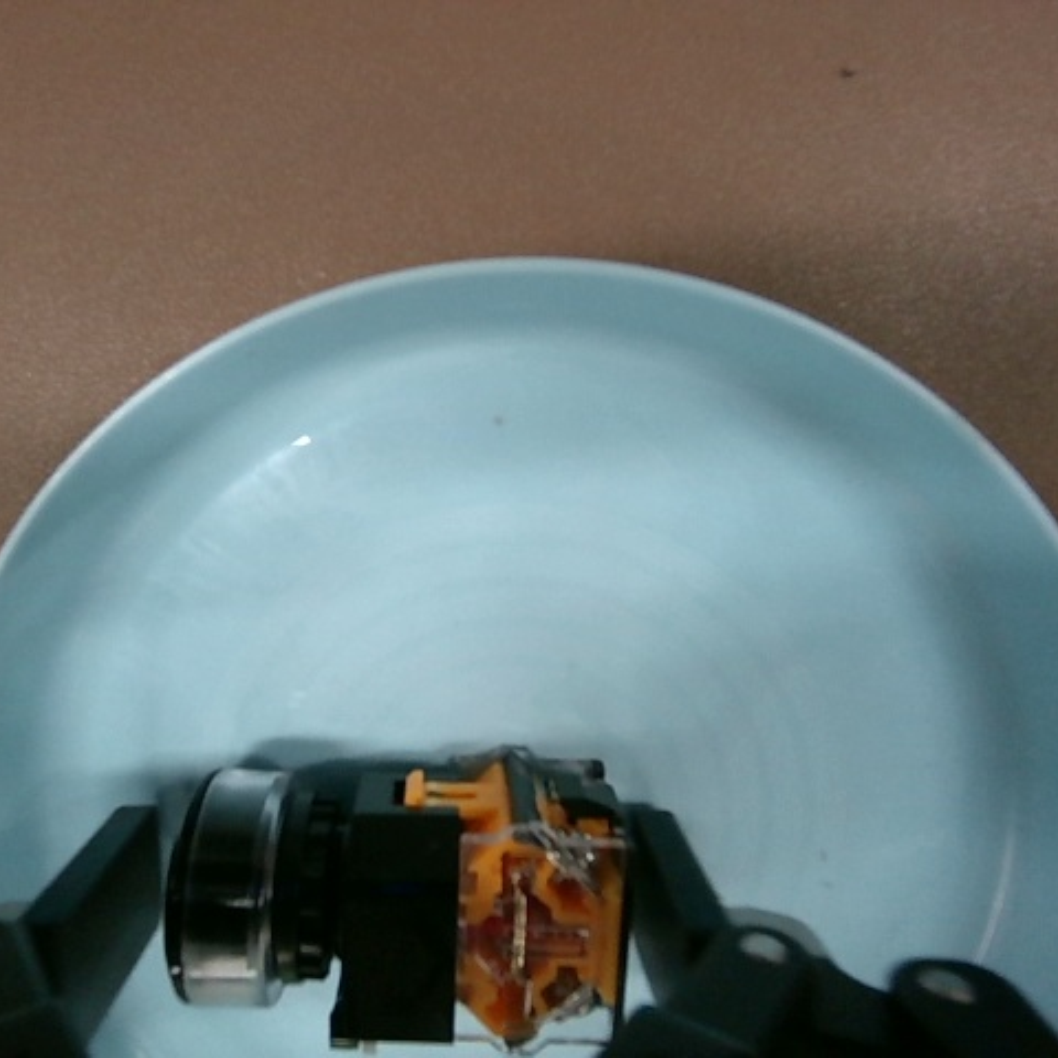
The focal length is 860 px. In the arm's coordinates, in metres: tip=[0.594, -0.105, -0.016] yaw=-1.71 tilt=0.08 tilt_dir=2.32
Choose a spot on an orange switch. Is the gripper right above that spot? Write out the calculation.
Orange switch: at (483, 926)
Going straight down, the gripper lands at: (394, 861)
Error right in the picture ≈ 0.018 m
Error up in the picture ≈ 0.012 m, ignoring height (the point only appears below the landing spot because of the viewpoint)
Picture right, in the arm's axes = (cos(yaw), sin(yaw)) = (cos(-1.71), sin(-1.71)) = (-0.139, -0.990)
Picture up, in the arm's axes = (-sin(yaw), cos(yaw)) = (0.990, -0.139)
Move = error right · picture right + error up · picture up = 0.018 · (-0.139, -0.990) + 0.012 · (0.990, -0.139) = (0.009, -0.019) m
Goal = tip + move = (0.594, -0.105) + (0.009, -0.019) = (0.603, -0.124) m
Distance to move = √(0.009² + (-0.019)²) = 0.021 m
Lined up (within 0.02 m)? 0.021 ≥ 0.02, so no
